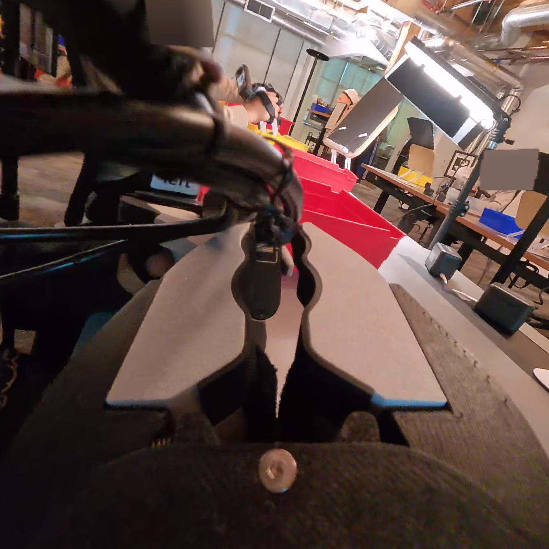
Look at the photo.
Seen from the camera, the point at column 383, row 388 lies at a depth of 7 centimetres.
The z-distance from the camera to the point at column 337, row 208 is 67 centimetres.
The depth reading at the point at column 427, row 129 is 255 centimetres.
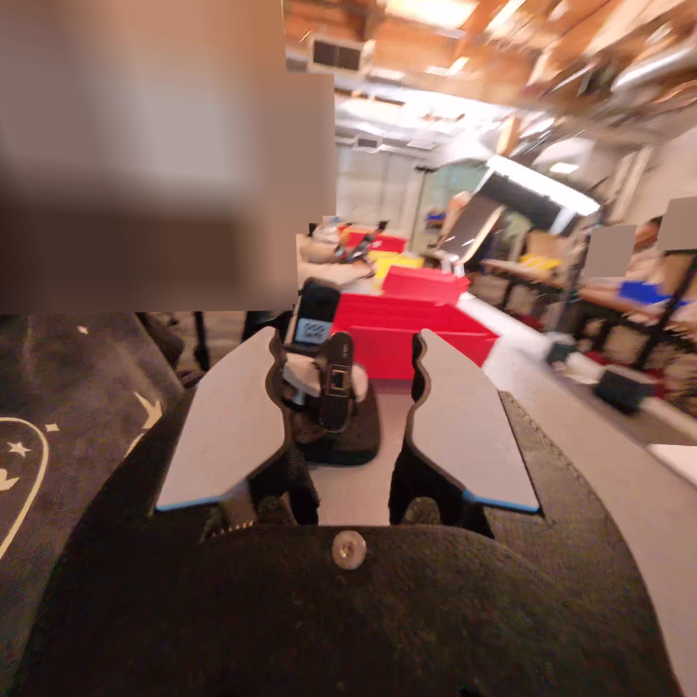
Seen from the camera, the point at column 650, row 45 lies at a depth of 370 centimetres.
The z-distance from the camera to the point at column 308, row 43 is 347 centimetres.
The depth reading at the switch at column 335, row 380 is 22 centimetres.
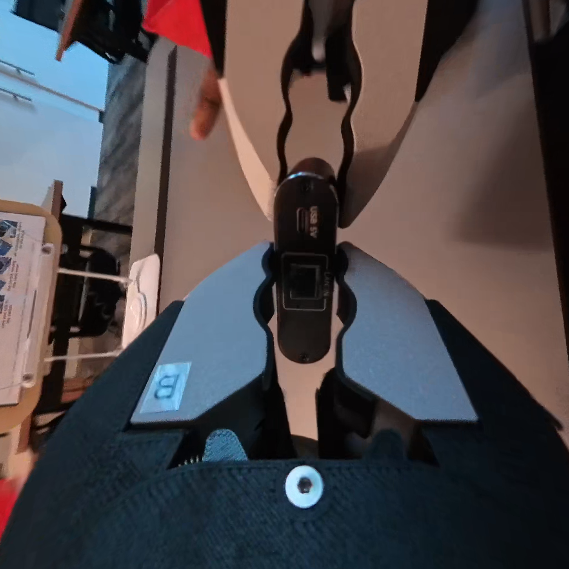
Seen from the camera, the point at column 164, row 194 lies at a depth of 62 centimetres.
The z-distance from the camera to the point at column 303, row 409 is 30 centimetres.
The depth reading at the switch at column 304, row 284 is 12 centimetres.
